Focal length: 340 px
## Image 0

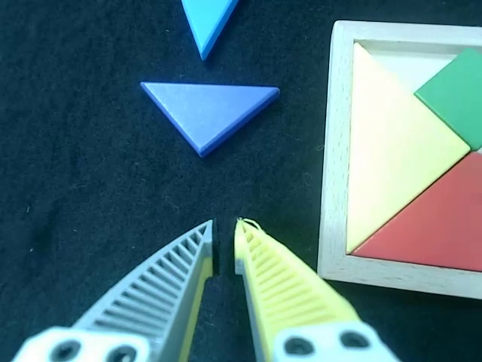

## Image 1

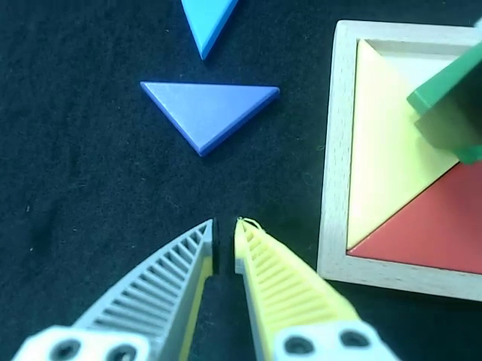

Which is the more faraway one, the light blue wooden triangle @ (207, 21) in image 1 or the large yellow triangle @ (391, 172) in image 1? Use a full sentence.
Of the light blue wooden triangle @ (207, 21) in image 1 and the large yellow triangle @ (391, 172) in image 1, the one sitting further away is the light blue wooden triangle.
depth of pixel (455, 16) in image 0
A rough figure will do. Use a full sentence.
Measured from the camera, pixel (455, 16) in image 0 is 0.16 m away.
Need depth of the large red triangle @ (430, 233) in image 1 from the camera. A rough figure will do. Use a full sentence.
The distance between the lens and the large red triangle @ (430, 233) in image 1 is 0.14 m.
